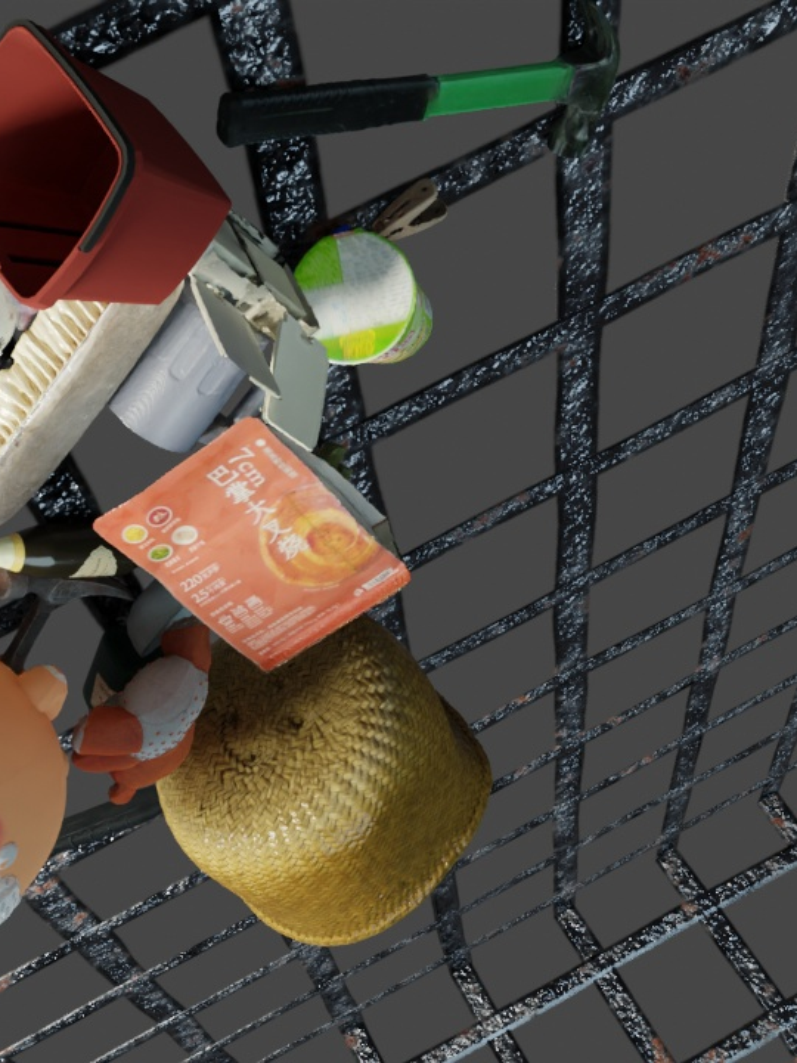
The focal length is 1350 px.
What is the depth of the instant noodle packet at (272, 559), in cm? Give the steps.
Opposite edges: (95, 522), (408, 581)
Physical span ≈ 25.8 cm
Span in pixels = √((408 − 95)² + (581 − 522)²) = 319 px
Distance from the camera = focal length × physical span / span in pixels = 1350 × 25.8 / 319 = 109.2 cm
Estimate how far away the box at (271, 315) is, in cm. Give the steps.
Opposite edges: (202, 255), (317, 443)
Physical span ≈ 14.8 cm
Span in pixels = √((317 − 202)² + (443 − 255)²) = 220 px
Distance from the camera = focal length × physical span / span in pixels = 1350 × 14.8 / 220 = 90.8 cm
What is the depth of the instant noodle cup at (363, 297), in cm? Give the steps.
Opposite edges: (342, 232), (388, 364)
Physical span ≈ 10.6 cm
Span in pixels = √((388 − 342)² + (364 − 232)²) = 140 px
Distance from the camera = focal length × physical span / span in pixels = 1350 × 10.6 / 140 = 102.2 cm
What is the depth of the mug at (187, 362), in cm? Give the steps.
Opposite edges: (191, 292), (110, 413)
Physical span ≈ 10.9 cm
Span in pixels = √((191 − 110)² + (413 − 292)²) = 146 px
Distance from the camera = focal length × physical span / span in pixels = 1350 × 10.9 / 146 = 100.8 cm
